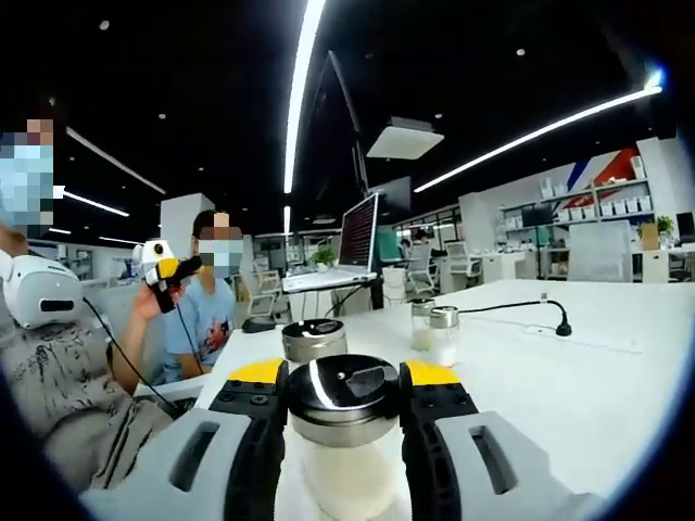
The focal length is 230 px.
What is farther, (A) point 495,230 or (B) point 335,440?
(A) point 495,230

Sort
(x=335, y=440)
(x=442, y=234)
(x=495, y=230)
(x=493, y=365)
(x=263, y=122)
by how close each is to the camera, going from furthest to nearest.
(x=442, y=234)
(x=495, y=230)
(x=263, y=122)
(x=493, y=365)
(x=335, y=440)

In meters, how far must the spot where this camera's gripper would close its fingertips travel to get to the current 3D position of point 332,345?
0.051

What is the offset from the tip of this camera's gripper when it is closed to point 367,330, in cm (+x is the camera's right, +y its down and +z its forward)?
(4.2, 11.5, 40.8)

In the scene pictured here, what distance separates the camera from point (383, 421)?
0.077 metres

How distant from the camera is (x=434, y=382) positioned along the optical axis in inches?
3.05

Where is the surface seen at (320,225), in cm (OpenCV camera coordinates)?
(-63.3, -89.6, 579.4)

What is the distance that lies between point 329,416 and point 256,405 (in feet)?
0.093

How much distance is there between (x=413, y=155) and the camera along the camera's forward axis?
350.3cm

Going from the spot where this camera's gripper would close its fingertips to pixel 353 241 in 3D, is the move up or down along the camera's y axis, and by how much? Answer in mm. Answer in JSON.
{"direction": "up", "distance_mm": 122}

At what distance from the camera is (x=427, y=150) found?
3.266m

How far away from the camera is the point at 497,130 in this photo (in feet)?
9.374

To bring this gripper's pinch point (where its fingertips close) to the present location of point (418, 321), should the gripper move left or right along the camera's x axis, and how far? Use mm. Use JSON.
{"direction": "right", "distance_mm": 116}

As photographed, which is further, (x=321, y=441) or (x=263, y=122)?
(x=263, y=122)

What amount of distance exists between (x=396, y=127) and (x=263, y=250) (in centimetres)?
451.8

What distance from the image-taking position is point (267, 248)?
19.130 feet

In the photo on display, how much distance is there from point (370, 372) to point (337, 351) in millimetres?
82

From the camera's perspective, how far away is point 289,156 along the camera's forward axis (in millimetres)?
3280

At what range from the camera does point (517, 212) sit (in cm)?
409.9

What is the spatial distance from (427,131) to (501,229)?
3182 mm

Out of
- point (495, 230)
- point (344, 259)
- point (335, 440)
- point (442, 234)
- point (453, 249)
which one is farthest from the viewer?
point (442, 234)

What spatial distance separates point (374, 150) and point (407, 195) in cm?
185.5

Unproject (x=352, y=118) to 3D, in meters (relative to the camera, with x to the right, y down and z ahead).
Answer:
(0.018, -0.374, 0.522)

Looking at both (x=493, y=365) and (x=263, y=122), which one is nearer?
(x=493, y=365)

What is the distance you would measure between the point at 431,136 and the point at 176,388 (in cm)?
364.8

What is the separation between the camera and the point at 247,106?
2.243m

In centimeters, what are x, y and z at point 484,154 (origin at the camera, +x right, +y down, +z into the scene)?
(247.2, -187.7, 320.5)
